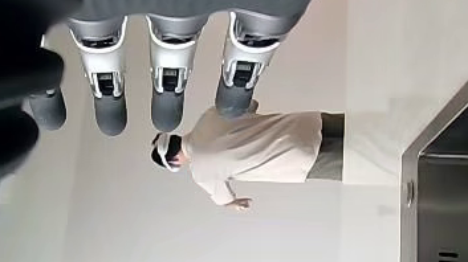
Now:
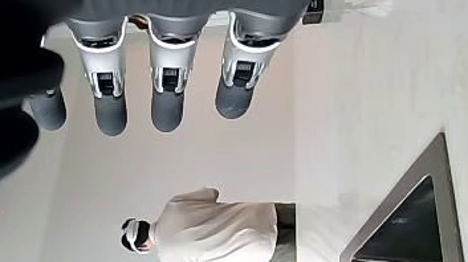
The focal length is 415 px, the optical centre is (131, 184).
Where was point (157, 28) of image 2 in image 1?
on the gripper
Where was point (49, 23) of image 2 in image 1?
on the gripper
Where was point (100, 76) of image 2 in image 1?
on the gripper
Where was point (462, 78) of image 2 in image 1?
out of view
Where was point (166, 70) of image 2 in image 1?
on the gripper
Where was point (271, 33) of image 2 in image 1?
on the gripper
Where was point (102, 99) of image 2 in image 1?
on the gripper
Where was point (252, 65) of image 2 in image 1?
on the gripper
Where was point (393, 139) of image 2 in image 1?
out of view
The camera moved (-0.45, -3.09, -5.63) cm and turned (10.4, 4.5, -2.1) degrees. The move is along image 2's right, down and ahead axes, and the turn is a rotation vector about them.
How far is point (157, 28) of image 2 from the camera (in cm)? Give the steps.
Match in image 1: it moves with the camera, so can't triangulate
Depth ≈ 11.8 cm
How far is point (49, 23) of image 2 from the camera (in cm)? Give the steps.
Match in image 1: it moves with the camera, so can't triangulate
Depth ≈ 6.3 cm
